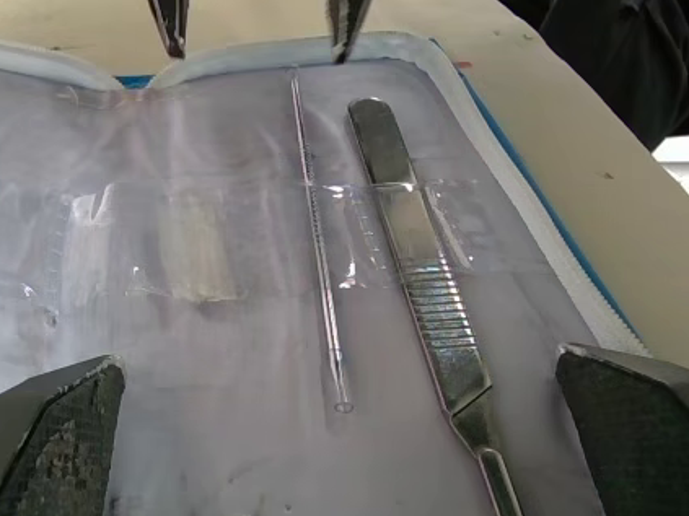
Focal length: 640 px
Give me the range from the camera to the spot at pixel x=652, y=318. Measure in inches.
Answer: 4.8 in
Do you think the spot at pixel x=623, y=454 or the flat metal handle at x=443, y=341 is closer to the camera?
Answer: the spot at pixel x=623, y=454
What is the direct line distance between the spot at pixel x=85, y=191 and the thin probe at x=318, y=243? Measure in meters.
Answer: 0.053 m
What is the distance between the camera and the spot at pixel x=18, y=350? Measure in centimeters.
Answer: 10.2 cm
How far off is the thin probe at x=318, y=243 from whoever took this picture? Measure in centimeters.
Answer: 12.6 cm
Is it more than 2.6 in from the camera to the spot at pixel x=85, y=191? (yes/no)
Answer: yes
